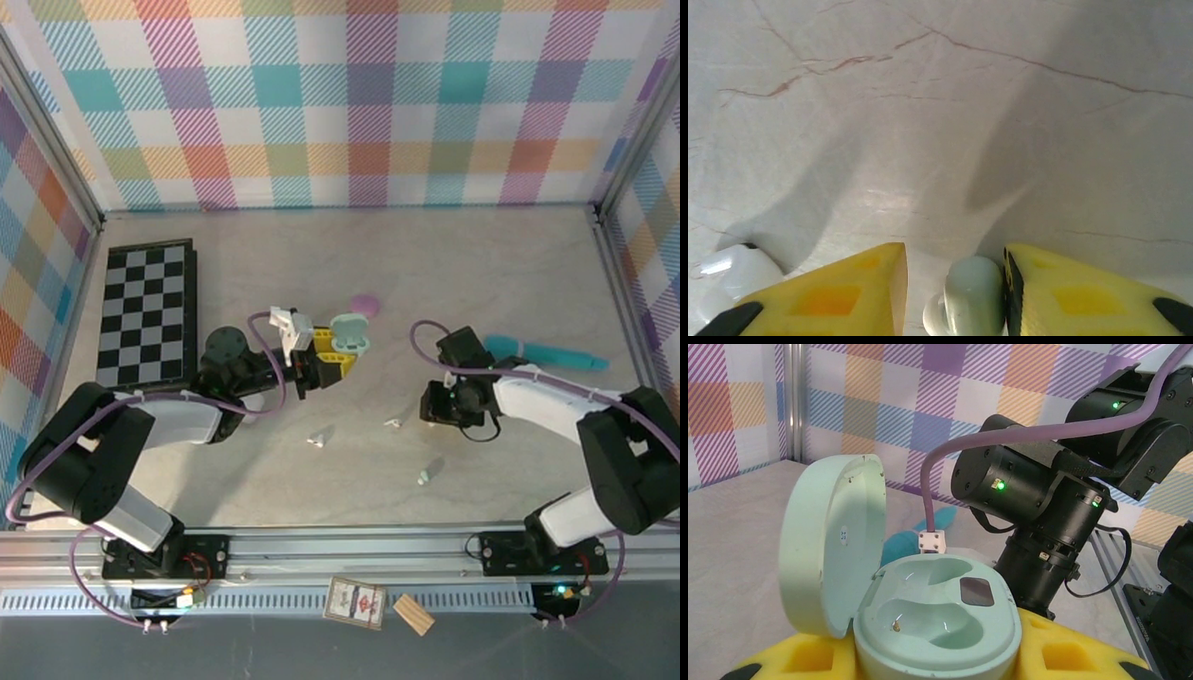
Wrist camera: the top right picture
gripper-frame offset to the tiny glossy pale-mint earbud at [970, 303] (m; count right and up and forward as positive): [+0.004, -0.003, -0.009]
